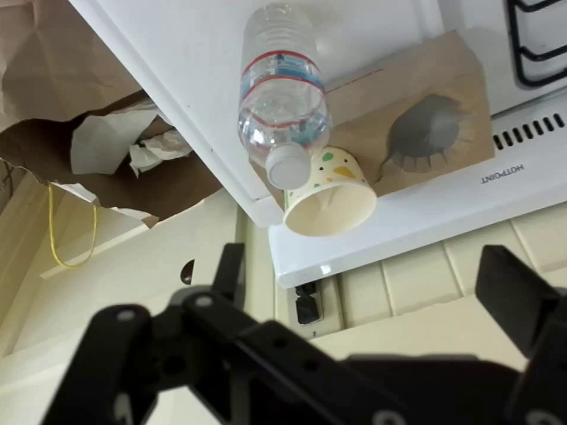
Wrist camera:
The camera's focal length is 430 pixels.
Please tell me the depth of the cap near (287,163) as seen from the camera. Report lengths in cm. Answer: 23.9 centimeters
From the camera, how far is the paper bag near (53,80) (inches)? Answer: 22.7 inches
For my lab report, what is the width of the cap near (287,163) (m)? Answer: 0.025 meters
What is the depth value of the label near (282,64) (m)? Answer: 0.271 meters
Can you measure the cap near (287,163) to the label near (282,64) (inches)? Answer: 2.9 inches
